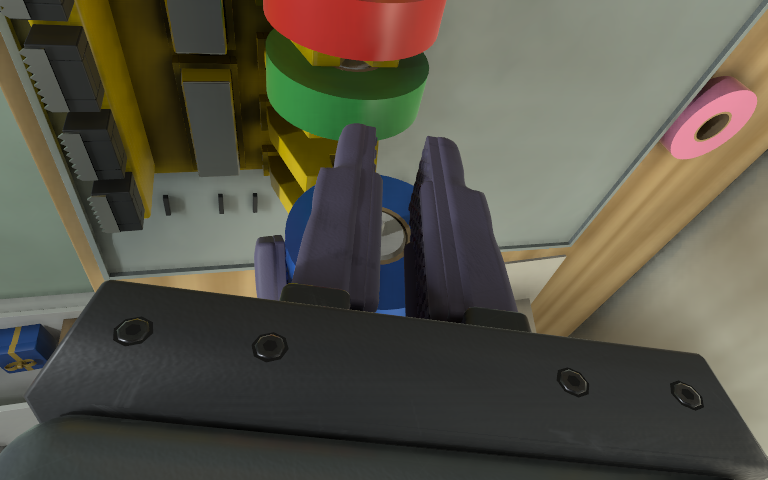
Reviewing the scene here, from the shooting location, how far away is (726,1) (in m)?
0.28

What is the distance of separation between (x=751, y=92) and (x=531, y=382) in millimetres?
394

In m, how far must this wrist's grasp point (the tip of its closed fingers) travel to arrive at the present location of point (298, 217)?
0.04

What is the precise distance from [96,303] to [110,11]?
0.605 feet

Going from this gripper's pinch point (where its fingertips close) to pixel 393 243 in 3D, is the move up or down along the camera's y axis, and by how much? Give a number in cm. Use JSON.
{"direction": "down", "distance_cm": 2.5}

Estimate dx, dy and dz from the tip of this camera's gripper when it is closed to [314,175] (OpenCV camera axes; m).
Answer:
(-0.036, -0.007, 0.063)

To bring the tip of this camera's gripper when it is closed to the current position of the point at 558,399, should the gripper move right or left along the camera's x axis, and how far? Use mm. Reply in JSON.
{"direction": "right", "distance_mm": 21}

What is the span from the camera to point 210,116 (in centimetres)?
22.6

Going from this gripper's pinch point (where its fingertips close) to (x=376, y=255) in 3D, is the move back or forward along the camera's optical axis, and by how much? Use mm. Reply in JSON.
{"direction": "back", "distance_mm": 56}

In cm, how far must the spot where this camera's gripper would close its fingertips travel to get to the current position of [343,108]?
3.3

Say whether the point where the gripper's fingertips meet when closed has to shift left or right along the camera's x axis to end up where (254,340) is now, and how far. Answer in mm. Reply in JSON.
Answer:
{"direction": "left", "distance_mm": 21}

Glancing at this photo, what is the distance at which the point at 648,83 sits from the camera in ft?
1.05

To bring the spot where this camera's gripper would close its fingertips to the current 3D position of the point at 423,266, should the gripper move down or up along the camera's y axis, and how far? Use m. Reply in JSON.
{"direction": "down", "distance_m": 0.031}

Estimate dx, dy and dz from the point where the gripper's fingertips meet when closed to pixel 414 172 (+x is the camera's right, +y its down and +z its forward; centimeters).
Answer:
(1.9, -2.5, 17.9)

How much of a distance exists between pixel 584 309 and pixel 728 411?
2.057 ft

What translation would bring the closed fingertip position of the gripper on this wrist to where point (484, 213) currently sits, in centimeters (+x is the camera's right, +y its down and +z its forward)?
(2.2, 1.7, -3.8)

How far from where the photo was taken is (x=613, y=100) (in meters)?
0.32

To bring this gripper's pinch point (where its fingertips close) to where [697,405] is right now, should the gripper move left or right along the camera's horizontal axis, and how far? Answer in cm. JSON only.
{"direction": "right", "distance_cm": 4.2}

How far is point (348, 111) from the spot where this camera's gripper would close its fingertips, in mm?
32

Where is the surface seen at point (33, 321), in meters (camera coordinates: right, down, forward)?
(-1.195, 0.278, 1.547)
